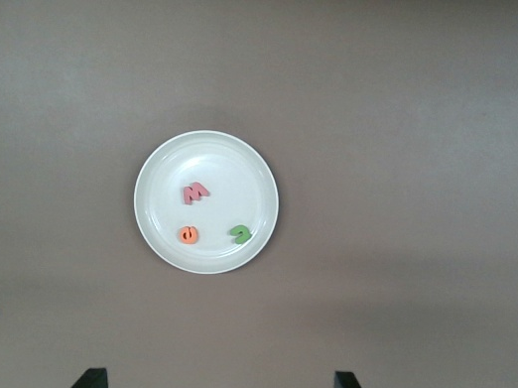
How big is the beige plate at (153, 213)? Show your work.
Real size ≈ 20.0 cm
Opposite edges: (134, 202), (279, 202)
Apparent size = 279 - 134 = 145 px
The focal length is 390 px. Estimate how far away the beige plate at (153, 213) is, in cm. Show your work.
Depth = focal length * real size / apparent size = 390 * 20.0 / 145 = 53.8 cm
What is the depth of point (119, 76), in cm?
52.1
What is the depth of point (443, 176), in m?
0.549
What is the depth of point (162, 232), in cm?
55.4
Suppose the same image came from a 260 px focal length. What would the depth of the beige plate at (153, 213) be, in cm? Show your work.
Depth = focal length * real size / apparent size = 260 * 20.0 / 145 = 35.9 cm
